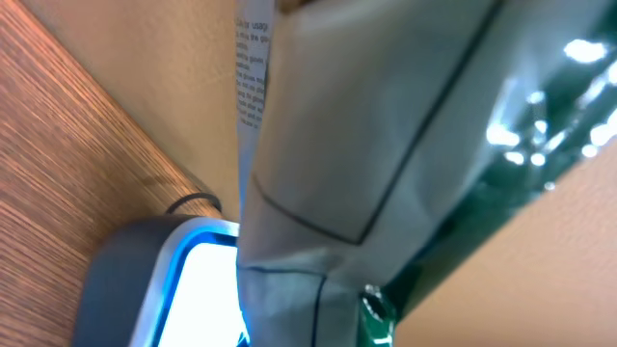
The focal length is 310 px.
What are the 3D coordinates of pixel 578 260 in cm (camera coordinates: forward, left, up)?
(26.0, -23.0, -7.4)

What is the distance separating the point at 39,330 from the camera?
16.9 centimetres

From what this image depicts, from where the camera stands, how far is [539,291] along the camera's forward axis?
30.3cm

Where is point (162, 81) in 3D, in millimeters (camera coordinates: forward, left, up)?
(208, 96, 61)

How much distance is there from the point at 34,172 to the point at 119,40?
0.09 m

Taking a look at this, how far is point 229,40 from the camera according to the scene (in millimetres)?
179

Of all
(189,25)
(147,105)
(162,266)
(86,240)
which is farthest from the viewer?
(147,105)

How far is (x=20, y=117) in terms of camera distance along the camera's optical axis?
0.588 feet

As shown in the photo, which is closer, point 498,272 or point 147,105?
point 147,105

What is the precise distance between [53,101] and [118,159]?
0.05 m

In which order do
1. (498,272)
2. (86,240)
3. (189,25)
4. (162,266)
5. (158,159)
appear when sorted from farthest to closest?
(498,272), (158,159), (86,240), (189,25), (162,266)

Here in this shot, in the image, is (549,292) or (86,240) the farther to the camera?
(549,292)

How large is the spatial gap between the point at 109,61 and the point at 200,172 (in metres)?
0.11

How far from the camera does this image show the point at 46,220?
0.18m

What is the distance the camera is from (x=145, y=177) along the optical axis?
24.6 centimetres

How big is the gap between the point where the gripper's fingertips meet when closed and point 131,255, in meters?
0.11

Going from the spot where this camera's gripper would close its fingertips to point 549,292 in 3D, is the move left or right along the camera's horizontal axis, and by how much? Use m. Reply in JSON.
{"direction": "right", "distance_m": 0.238}

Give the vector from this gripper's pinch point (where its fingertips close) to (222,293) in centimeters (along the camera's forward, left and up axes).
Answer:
(9.5, 5.0, -3.9)

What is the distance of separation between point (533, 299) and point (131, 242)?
36.9cm

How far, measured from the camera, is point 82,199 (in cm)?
20.1

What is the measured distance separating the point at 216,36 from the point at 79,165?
0.12m

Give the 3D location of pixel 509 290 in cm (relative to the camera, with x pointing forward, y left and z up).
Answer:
(31.2, -20.6, -11.9)

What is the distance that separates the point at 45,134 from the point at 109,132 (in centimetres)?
4.1

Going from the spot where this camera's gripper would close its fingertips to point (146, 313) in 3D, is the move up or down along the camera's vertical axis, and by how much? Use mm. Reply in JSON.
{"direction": "down", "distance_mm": 32}

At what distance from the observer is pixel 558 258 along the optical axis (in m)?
0.26

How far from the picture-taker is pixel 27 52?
0.19 m
